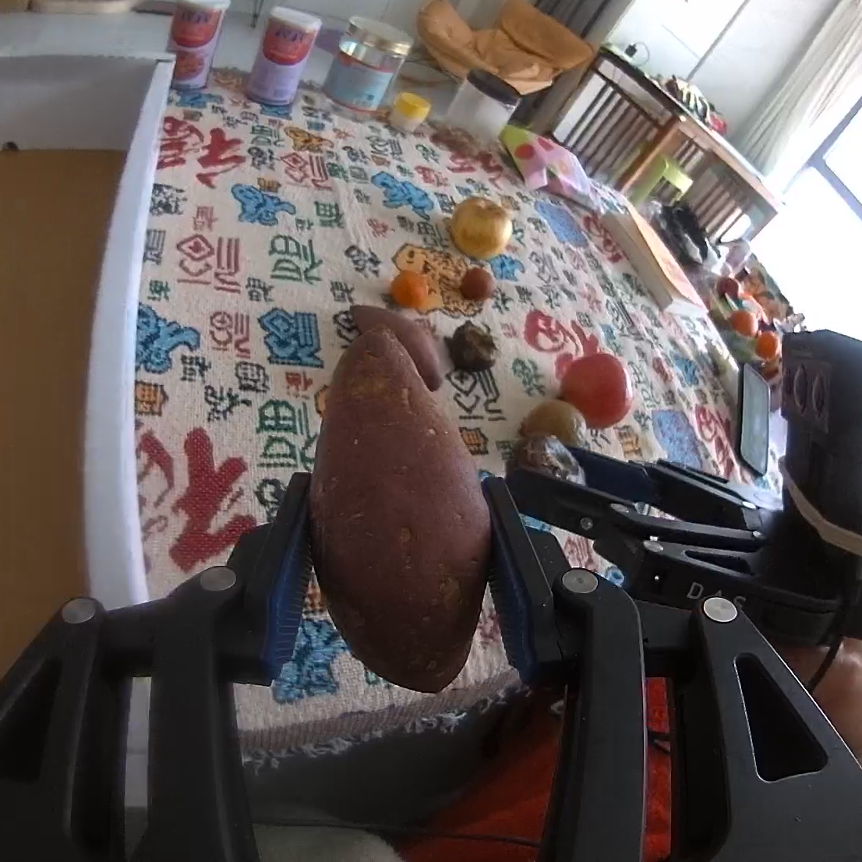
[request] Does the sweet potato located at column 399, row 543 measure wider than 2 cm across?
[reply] Yes.
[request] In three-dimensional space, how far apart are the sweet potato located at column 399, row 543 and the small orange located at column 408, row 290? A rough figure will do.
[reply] 32 cm.
